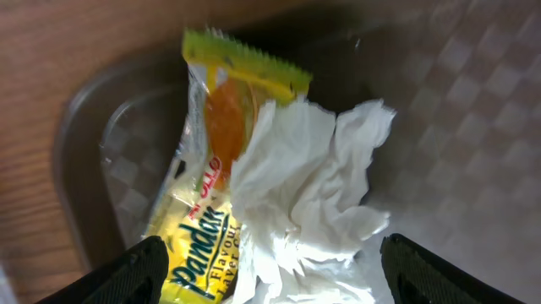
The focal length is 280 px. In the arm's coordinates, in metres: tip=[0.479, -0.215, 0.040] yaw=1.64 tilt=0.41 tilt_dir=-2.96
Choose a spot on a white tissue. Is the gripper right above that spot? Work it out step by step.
White tissue: at (299, 186)
Where the gripper would land: (272, 234)
Gap right in the picture: about 0.010 m
Gap up in the picture: about 0.020 m
Picture right, in the arm's axes = (cos(yaw), sin(yaw)) = (cos(1.64), sin(1.64)) = (-0.069, 0.998)
Picture up, in the arm's axes = (-sin(yaw), cos(yaw)) = (-0.998, -0.069)
Move = gap right * picture right + gap up * picture up = 0.010 * (-0.069, 0.998) + 0.020 * (-0.998, -0.069) = (-0.021, 0.009) m
Goal = tip + move = (0.479, -0.215) + (-0.021, 0.009) = (0.458, -0.206) m
Distance to move = sqrt((-0.021)^2 + 0.009^2) = 0.023 m
Lined up (within 0.02 m)? 0.023 >= 0.02, so no
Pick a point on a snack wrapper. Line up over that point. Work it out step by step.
Snack wrapper: at (241, 78)
Where the gripper would land: (272, 234)
Gap right in the picture: about -0.014 m
Gap up in the picture: about 0.063 m
Picture right, in the arm's axes = (cos(yaw), sin(yaw)) = (cos(1.64), sin(1.64)) = (-0.069, 0.998)
Picture up, in the arm's axes = (-sin(yaw), cos(yaw)) = (-0.998, -0.069)
Move = gap right * picture right + gap up * picture up = -0.014 * (-0.069, 0.998) + 0.063 * (-0.998, -0.069) = (-0.062, -0.018) m
Goal = tip + move = (0.479, -0.215) + (-0.062, -0.018) = (0.417, -0.233) m
Distance to move = sqrt((-0.062)^2 + (-0.018)^2) = 0.065 m
Already lined up (within 0.02 m)? 0.065 >= 0.02, so no
